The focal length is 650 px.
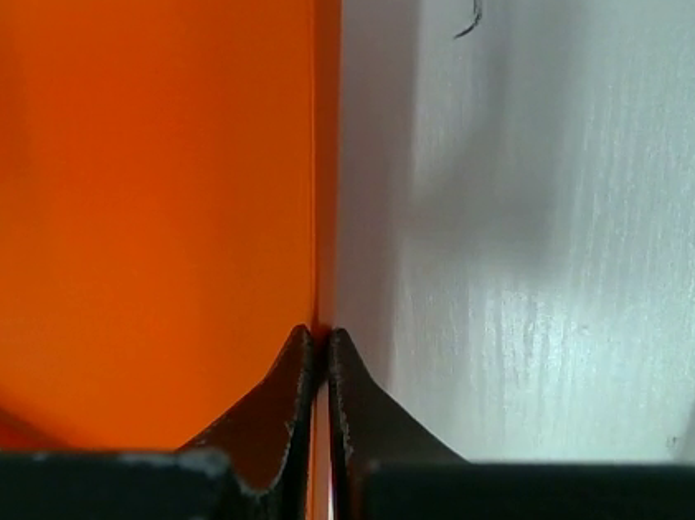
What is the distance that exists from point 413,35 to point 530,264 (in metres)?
0.06

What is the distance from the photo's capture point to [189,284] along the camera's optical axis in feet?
0.62

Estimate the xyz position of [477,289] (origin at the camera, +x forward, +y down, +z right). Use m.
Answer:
(0.174, 0.008, 0.035)

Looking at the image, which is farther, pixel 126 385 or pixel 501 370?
pixel 126 385

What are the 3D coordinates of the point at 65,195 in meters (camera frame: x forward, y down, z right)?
(0.198, -0.020, -0.088)

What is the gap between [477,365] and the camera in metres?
0.18

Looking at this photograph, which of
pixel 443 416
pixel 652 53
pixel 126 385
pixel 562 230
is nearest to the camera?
pixel 652 53

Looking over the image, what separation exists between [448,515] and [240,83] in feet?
0.46

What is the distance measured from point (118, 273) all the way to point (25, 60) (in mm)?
68

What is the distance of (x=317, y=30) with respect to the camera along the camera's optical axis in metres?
0.13

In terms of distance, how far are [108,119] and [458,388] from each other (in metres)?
0.13

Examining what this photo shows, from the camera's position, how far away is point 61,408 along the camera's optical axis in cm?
23.9

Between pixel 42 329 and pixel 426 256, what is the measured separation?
142mm

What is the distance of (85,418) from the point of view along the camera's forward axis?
0.769 ft

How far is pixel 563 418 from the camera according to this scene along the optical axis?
178mm

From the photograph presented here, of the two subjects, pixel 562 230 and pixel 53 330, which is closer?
pixel 562 230

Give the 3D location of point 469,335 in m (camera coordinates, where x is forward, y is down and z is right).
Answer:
(0.180, 0.021, 0.034)

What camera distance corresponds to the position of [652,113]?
143 millimetres

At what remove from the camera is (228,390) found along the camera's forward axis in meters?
0.20

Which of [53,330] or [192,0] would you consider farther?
[53,330]

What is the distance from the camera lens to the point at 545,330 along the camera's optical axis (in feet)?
0.56

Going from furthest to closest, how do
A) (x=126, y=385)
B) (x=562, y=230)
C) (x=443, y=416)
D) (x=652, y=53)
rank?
(x=126, y=385)
(x=443, y=416)
(x=562, y=230)
(x=652, y=53)

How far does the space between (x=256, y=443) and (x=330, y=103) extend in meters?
0.08
